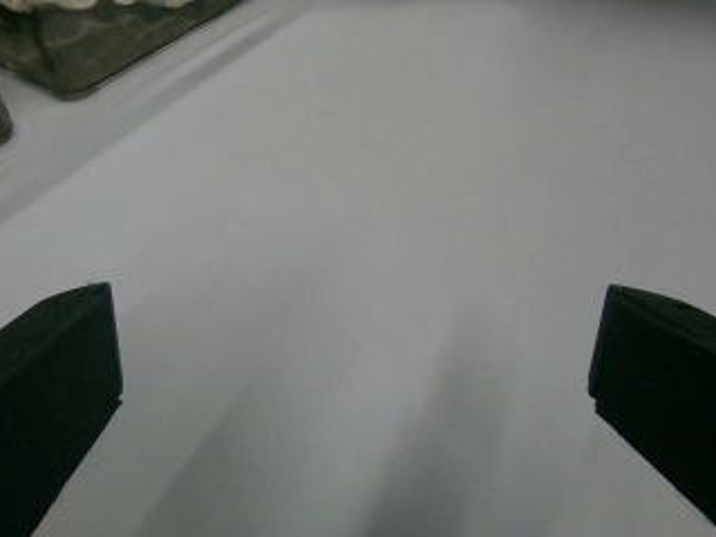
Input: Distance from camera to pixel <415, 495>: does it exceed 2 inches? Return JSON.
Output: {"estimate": true}
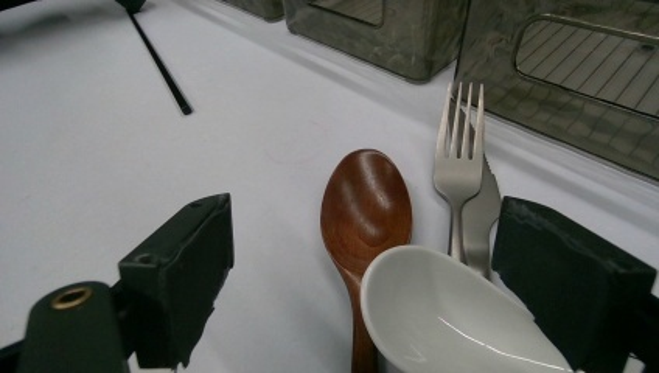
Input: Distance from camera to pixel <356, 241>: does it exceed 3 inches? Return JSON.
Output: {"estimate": true}
